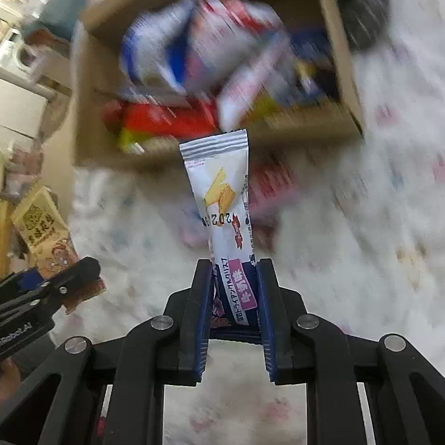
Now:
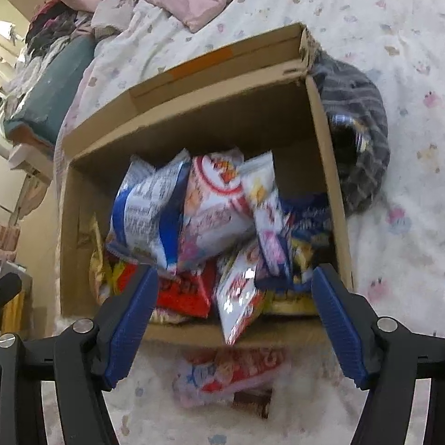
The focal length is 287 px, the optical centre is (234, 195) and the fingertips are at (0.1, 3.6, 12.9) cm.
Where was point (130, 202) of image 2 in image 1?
[141, 37]
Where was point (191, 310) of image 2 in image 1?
[198, 134]
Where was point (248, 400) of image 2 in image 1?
[253, 229]
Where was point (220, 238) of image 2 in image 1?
[225, 54]
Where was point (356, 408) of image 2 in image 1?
[371, 243]
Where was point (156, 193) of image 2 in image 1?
[164, 25]
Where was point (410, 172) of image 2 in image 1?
[413, 17]
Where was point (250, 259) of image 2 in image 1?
[252, 68]
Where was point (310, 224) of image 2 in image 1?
[311, 47]
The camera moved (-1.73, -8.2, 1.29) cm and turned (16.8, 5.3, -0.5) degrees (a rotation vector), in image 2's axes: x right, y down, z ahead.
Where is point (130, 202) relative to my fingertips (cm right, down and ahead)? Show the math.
Match in image 1: (141, 37)
Lens distortion: too large to triangulate
Depth by eye ~ 23.7 cm
Right of the camera ~ -9.0 cm
Down from the camera ~ 0.5 cm
Offset = (right, down, depth) - fingertips = (-9.0, 0.5, 23.7) - (0.1, 3.6, 12.9) = (-9.1, -3.1, 10.8) cm
Between the fingers? no
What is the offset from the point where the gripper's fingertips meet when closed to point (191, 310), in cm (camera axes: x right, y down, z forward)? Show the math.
Match in image 1: (198, 134)
Lens distortion: too large to triangulate
Depth by eye ~ 23.4 cm
Right of the camera ~ -3.8 cm
Down from the camera ~ 9.9 cm
Offset = (right, down, depth) - fingertips = (-3.8, 9.9, 23.4) - (0.1, 3.6, 12.9) = (-3.9, 6.3, 10.5) cm
Between the fingers? no
